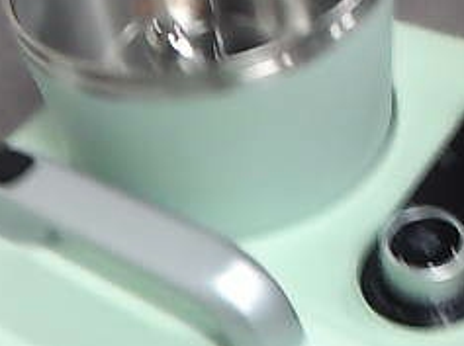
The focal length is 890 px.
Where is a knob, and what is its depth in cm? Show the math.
Pixel: (425, 241)
Edge pixels: (424, 206), (424, 305)
Span in pixels = 305 - 206 = 99 px
Real span: about 3.8 cm
Depth = focal length * real span / span in pixels = 890 * 3.8 / 99 = 34.2 cm
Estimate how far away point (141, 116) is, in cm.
31.9
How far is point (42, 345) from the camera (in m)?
0.317
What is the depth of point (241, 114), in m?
0.317
